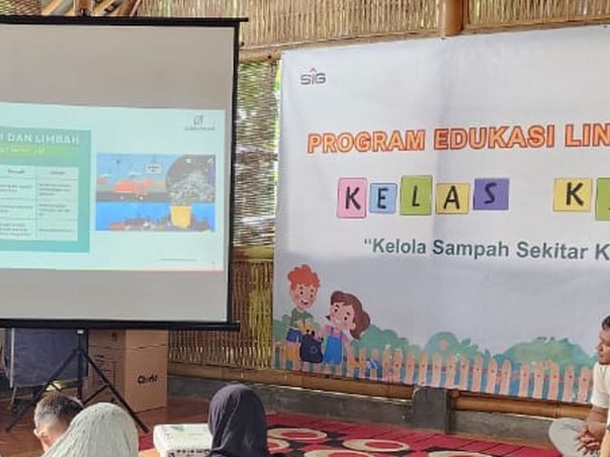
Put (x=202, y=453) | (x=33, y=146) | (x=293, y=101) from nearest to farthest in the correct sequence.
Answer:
1. (x=202, y=453)
2. (x=33, y=146)
3. (x=293, y=101)

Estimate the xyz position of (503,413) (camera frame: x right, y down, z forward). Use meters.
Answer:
(1.11, 1.04, 5.97)

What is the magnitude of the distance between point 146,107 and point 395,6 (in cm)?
166

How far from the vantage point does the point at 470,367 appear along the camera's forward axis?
5969mm

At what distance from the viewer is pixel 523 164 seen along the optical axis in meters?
5.82

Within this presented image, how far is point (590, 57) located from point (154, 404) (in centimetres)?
333

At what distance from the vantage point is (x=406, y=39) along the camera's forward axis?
6.25 m

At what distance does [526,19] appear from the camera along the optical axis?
5914mm

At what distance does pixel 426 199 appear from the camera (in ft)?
20.1

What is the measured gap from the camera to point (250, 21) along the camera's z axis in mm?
6898

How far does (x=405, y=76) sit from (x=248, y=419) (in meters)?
3.62

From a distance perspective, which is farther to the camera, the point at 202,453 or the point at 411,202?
the point at 411,202

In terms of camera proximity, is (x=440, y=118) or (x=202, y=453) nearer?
(x=202, y=453)

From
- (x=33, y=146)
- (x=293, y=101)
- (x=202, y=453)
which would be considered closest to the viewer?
(x=202, y=453)

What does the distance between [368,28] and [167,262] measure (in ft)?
6.26

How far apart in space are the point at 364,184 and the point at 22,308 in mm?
2084

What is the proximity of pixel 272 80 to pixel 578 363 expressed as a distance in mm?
2586

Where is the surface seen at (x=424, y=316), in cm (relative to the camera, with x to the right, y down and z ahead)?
(68, 51, 612)

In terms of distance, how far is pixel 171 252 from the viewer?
5.66m

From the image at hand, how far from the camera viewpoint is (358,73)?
639cm

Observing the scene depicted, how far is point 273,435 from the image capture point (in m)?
5.99

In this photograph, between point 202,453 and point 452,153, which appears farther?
point 452,153

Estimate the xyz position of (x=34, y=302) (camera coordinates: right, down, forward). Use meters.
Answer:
(-1.41, 0.39, 5.59)
